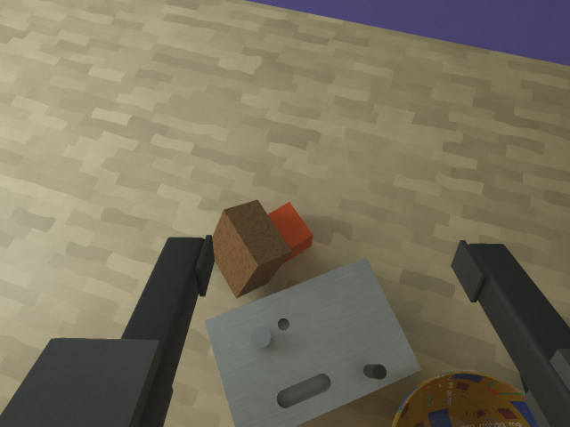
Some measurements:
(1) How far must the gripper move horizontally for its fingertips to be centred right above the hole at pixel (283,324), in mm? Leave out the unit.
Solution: 25
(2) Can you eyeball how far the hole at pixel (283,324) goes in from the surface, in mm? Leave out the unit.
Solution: 16
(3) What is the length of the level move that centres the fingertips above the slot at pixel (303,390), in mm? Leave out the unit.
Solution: 55
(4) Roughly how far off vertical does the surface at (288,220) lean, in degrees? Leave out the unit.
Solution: 90
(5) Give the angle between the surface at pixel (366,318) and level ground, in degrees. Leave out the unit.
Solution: 0
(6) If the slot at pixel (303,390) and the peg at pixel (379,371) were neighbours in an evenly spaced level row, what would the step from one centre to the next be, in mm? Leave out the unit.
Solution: 66
